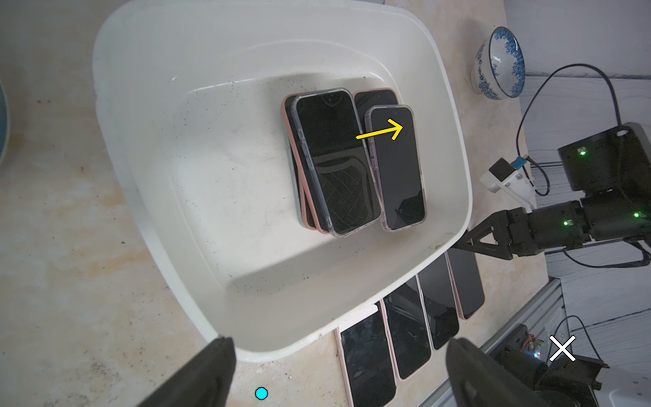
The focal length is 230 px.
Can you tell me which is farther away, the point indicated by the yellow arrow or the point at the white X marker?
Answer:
point at the white X marker
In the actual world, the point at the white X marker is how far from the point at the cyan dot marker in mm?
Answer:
786
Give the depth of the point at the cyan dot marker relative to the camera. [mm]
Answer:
252
